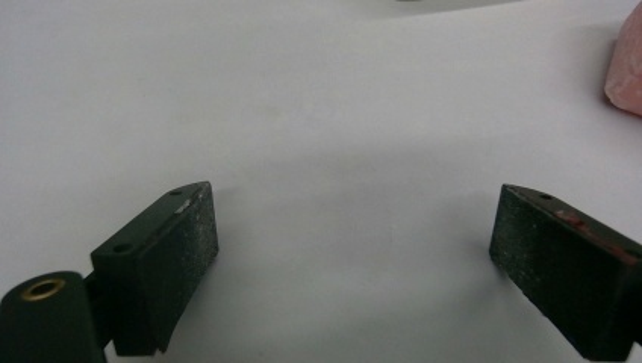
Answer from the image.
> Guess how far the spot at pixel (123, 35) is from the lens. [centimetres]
about 14.6 cm
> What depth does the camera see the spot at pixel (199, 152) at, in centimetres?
about 11.8 cm
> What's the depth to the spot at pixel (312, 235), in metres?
about 0.104 m
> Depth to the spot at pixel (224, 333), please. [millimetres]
about 91 mm
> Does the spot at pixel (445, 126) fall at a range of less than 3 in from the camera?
no
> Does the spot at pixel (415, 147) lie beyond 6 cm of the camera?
yes
